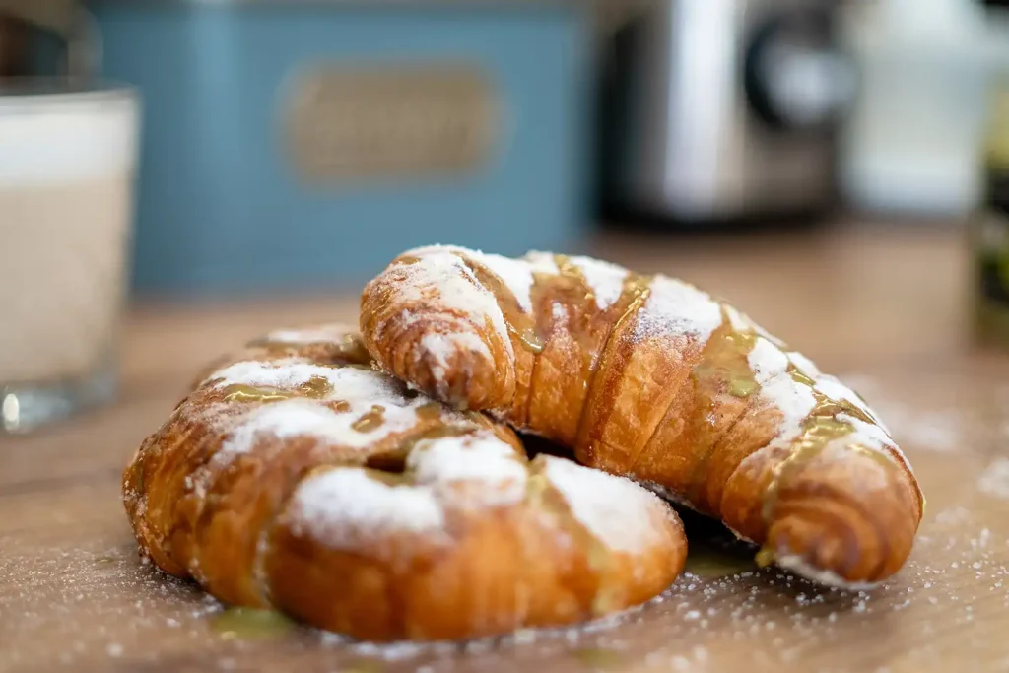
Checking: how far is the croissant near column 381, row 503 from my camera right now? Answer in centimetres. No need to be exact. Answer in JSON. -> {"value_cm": 36}
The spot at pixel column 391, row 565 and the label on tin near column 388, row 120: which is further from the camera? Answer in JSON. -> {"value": "label on tin near column 388, row 120"}
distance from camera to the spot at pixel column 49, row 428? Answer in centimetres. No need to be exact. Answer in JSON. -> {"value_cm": 54}
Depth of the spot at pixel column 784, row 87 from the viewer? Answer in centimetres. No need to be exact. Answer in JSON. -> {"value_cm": 89}
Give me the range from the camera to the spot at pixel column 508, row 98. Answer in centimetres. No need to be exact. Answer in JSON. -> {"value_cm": 80}
